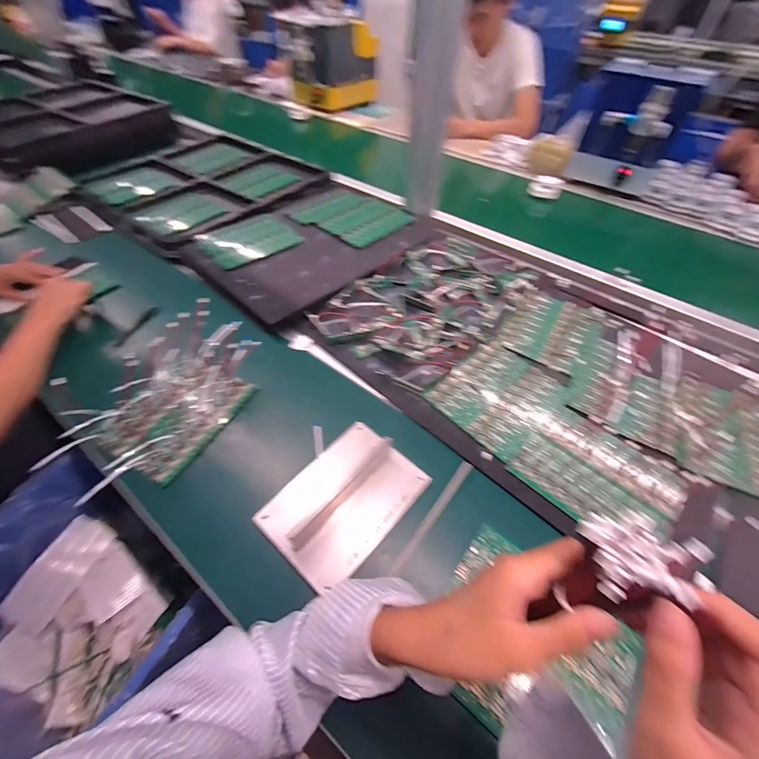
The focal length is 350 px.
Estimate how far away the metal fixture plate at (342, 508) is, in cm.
46.8
